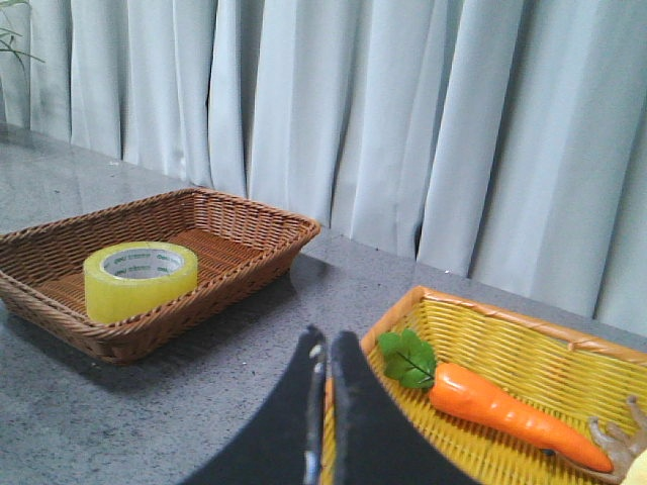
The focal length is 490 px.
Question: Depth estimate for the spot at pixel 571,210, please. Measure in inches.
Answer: approximately 23.8 in

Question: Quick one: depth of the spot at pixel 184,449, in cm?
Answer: approximately 37.3 cm

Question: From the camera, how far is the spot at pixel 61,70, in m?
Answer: approximately 1.099 m

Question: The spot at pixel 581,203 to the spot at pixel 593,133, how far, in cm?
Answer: approximately 8.3 cm

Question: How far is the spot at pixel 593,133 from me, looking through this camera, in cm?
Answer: approximately 57.0 cm

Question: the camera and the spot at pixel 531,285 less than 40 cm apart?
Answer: no

